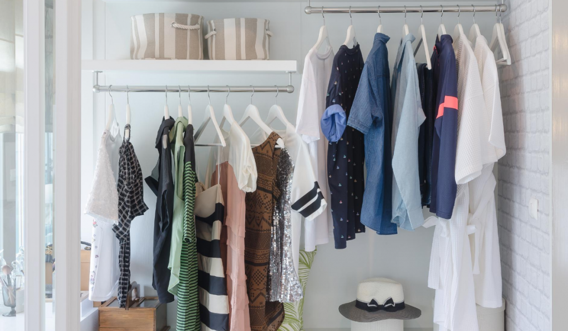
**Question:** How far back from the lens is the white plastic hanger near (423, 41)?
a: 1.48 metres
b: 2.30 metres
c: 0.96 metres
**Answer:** b

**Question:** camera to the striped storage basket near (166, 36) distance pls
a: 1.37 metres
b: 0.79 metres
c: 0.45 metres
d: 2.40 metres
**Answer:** d

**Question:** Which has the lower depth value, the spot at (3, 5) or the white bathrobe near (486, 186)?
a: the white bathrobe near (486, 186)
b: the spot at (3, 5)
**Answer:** b

